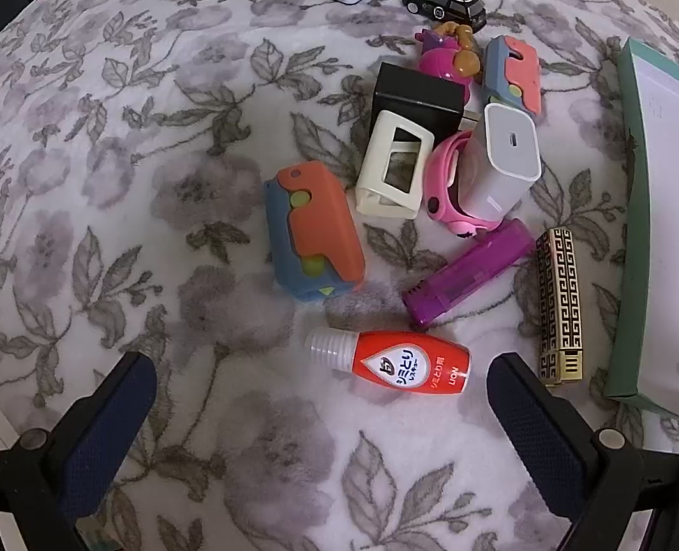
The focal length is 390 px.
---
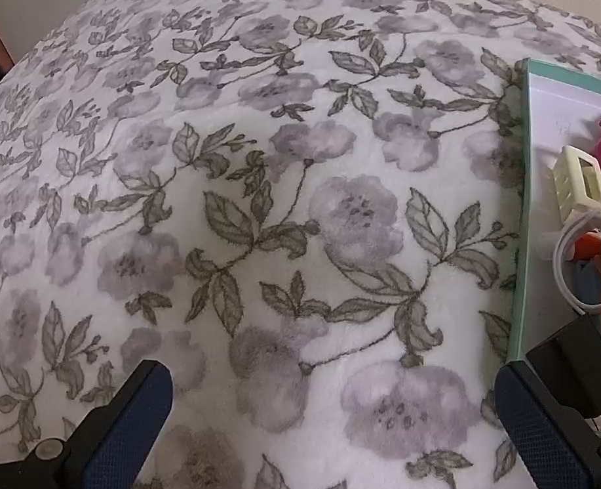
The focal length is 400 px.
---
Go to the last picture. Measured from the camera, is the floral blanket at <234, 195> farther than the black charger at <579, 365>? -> Yes
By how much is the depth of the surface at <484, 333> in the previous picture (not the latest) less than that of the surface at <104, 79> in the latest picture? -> 24.0 cm
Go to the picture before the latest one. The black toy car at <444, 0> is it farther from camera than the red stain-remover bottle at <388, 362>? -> Yes
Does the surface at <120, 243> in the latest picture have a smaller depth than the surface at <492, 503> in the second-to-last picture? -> No
